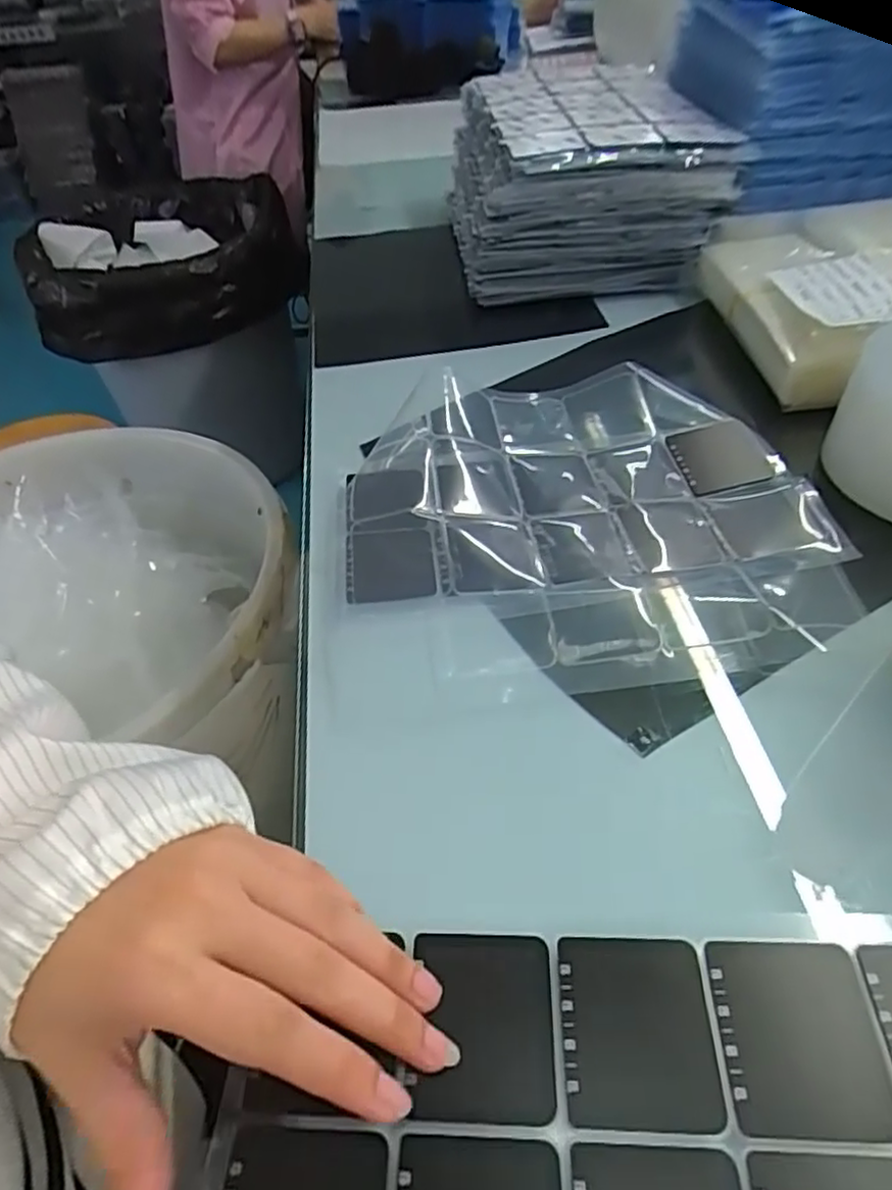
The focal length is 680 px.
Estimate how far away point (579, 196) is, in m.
0.558
